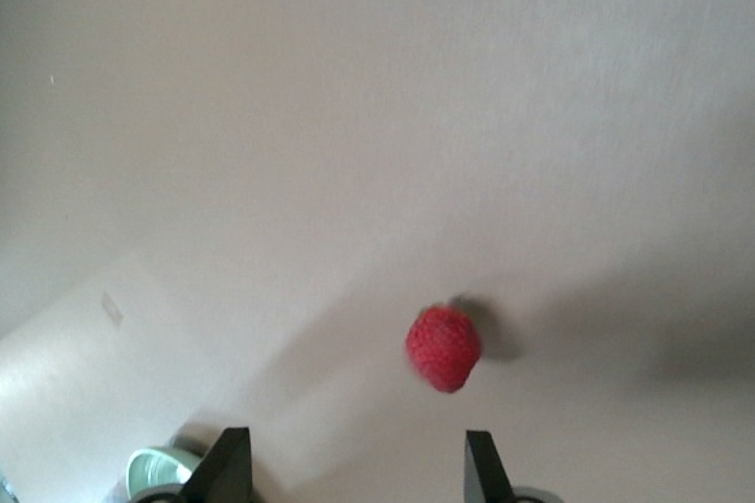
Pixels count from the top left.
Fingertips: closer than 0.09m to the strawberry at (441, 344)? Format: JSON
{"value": true}
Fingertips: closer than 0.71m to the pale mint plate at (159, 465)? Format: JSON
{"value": true}
